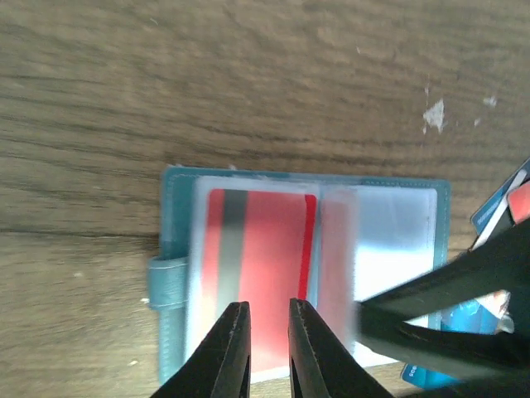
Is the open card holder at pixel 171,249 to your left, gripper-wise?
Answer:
yes
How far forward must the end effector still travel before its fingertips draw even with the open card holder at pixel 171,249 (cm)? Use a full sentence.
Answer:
Along the tool axis, the open card holder at pixel 171,249 sits beyond the tool tip by 5.3 centimetres.
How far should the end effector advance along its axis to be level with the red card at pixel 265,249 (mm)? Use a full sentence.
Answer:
Along the tool axis, the red card at pixel 265,249 sits beyond the tool tip by 52 millimetres.
